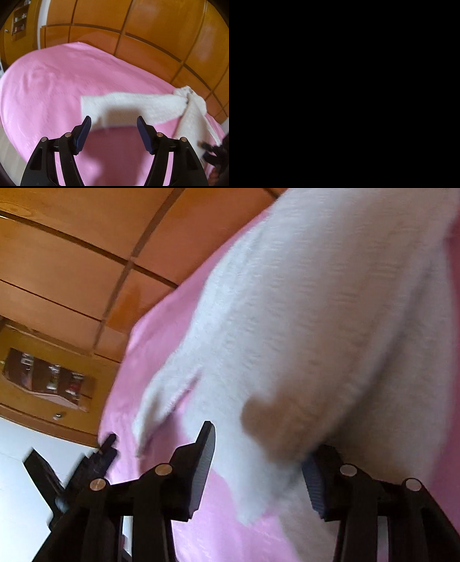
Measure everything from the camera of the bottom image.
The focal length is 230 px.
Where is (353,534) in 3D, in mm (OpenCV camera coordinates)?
(34, 46, 46)

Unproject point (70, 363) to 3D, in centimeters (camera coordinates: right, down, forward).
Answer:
(-156.5, -10.2, 182.5)

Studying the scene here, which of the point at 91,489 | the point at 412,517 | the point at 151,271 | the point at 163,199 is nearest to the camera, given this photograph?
the point at 412,517

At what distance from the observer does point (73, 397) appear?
1.798 meters

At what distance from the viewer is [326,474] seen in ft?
0.254

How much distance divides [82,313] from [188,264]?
19.15 inches

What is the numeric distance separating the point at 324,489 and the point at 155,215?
52.8cm

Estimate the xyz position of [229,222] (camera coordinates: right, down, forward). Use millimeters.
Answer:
(-8, -319, 400)

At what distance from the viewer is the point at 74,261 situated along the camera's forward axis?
1.531ft

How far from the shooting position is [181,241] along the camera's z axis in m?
0.454

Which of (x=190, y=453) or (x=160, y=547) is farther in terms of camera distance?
(x=190, y=453)

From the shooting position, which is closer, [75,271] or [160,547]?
[160,547]

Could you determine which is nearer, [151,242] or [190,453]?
[190,453]

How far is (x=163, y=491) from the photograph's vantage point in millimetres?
73

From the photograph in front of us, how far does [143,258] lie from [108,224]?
13.8cm

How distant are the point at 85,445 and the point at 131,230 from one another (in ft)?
6.219

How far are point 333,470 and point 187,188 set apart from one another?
0.481m

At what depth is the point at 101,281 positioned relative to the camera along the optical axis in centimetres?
56.0

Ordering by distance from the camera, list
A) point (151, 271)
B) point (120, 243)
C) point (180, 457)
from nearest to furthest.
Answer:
point (180, 457) < point (120, 243) < point (151, 271)

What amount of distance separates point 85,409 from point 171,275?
185.3 centimetres

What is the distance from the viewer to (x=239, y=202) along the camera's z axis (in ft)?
1.154

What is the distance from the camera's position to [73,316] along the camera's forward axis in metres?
0.711

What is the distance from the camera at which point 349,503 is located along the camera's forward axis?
0.195 feet
